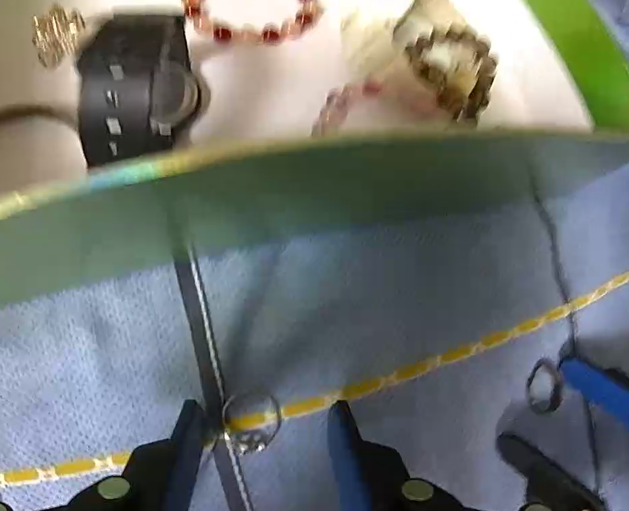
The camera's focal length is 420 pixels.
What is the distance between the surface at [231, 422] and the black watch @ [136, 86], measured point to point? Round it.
About 10 cm.

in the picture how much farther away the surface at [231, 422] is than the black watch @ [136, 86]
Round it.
About 4 cm.

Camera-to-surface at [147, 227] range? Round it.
About 9 cm.

